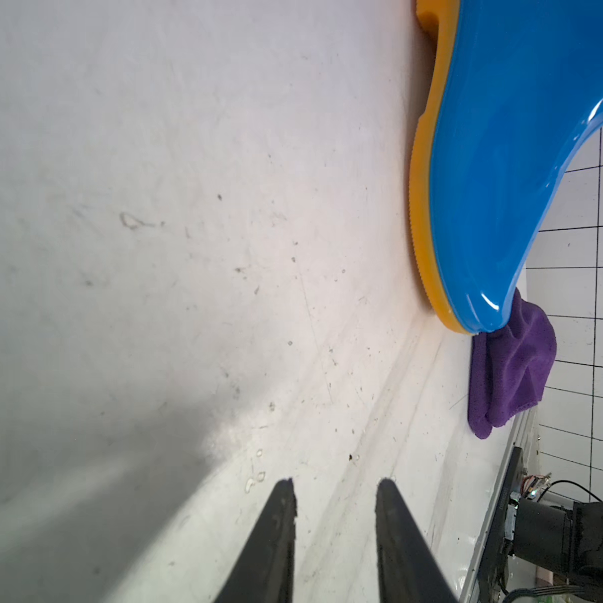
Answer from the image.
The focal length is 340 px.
The purple cloth at (513, 353) — how far ahead of the fingertips along the approach axis? (Unit: centimetres) Still 18.1 cm.
Would the gripper have to move left or right to meet the purple cloth at (513, 353)? Right.
